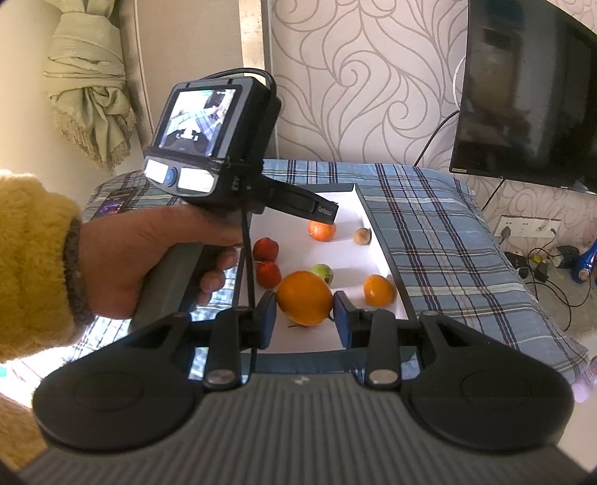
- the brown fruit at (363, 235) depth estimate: 37 cm.
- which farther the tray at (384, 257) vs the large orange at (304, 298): The tray.
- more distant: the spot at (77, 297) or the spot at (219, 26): The spot at (219, 26).
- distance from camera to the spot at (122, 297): 14 cm.
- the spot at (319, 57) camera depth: 56 cm.
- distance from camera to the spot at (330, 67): 57 cm.
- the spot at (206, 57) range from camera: 53 cm.
